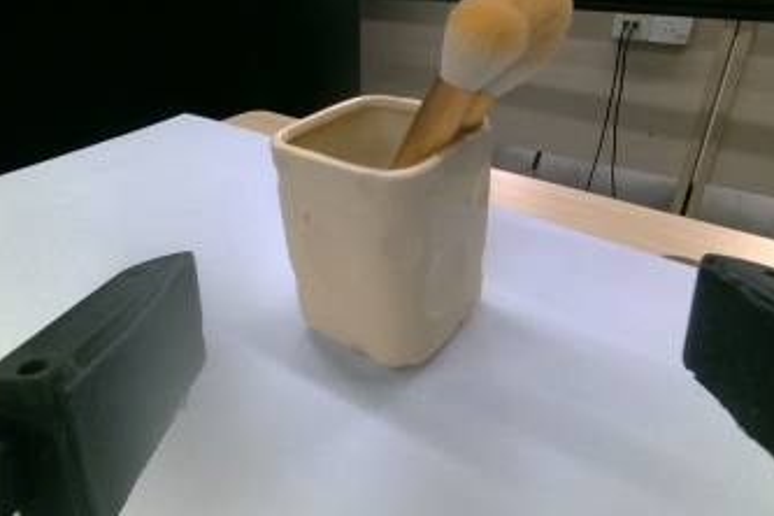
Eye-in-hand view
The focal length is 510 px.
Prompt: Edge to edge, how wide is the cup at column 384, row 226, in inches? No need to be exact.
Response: 4 inches

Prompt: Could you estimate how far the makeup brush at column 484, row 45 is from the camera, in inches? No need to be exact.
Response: 7 inches

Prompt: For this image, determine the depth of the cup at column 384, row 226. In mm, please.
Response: 199 millimetres

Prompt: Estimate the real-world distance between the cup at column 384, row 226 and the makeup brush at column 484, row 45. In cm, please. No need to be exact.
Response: 8 centimetres

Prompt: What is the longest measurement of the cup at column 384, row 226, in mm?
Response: 132 millimetres

